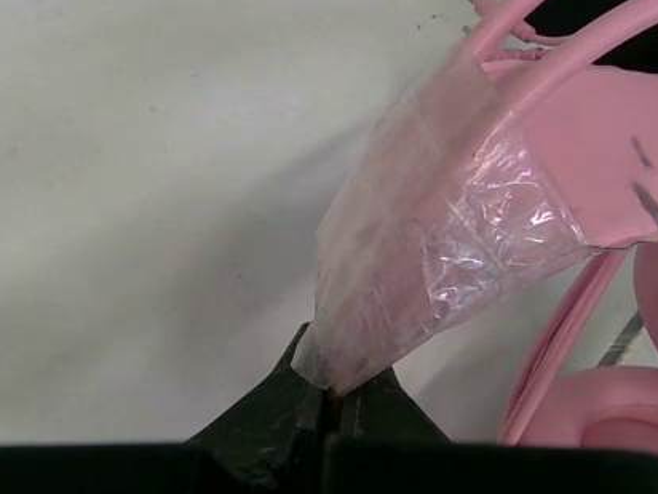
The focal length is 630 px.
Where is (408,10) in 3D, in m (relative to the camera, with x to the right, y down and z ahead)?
(0.043, -0.126, 0.339)

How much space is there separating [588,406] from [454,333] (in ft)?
0.37

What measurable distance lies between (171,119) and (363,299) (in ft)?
0.61

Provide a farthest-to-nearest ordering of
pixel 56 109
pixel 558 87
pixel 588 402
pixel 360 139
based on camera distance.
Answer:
pixel 360 139 > pixel 56 109 > pixel 588 402 > pixel 558 87

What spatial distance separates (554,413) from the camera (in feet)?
0.70

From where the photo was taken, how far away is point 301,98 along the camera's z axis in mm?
296

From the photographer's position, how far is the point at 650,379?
0.22 meters

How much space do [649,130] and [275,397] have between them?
0.08 m

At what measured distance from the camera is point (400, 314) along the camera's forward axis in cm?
9.6

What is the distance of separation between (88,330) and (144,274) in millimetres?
29

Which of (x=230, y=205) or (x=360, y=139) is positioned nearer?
(x=230, y=205)

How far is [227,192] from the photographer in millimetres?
269

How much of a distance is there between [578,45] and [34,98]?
0.658 ft

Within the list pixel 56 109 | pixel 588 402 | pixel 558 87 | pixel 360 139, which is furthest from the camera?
pixel 360 139

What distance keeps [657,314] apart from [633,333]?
221mm

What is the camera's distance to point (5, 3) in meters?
0.24

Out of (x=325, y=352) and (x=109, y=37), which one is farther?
(x=109, y=37)

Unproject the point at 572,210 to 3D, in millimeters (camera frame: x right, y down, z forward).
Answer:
(38, -6, 97)

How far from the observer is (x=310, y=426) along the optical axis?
85mm

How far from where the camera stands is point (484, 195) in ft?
0.31

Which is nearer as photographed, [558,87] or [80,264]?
[558,87]

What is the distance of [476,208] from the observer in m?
0.10

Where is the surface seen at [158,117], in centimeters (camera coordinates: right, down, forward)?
(-6.8, -5.2, 25.9)
